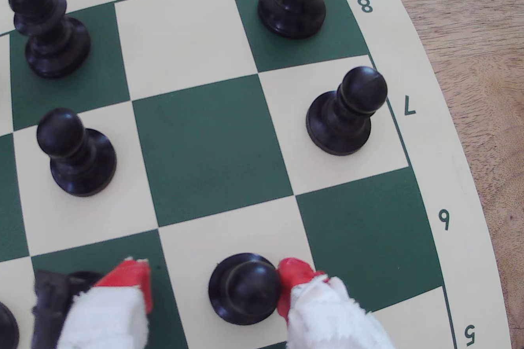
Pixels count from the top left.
[request] If only the left half of the picture were kept, would the knight be cropped out?
[reply] no
[request] If the picture were rotated 90 degrees to the left, would the knight sit below or above the bare green square?
[reply] below
